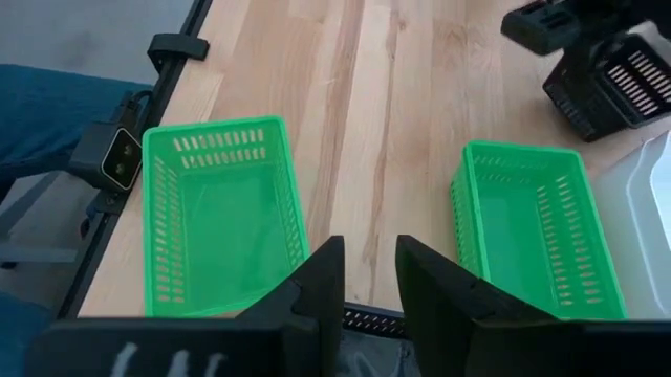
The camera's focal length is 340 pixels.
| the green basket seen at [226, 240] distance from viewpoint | 29.3 centimetres. |
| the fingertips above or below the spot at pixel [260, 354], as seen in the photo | Above. |
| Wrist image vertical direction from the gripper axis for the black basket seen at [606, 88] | Up. |
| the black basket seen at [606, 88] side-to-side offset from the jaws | 26.0 centimetres to the right. |
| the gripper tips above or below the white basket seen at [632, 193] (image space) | Below. |
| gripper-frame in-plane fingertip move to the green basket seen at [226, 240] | 10.6 centimetres to the left / 8.8 centimetres down. |
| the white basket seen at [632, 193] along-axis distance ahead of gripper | 18.1 centimetres. |
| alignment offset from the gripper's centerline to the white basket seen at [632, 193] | 24.9 centimetres to the right / 5.1 centimetres down. |
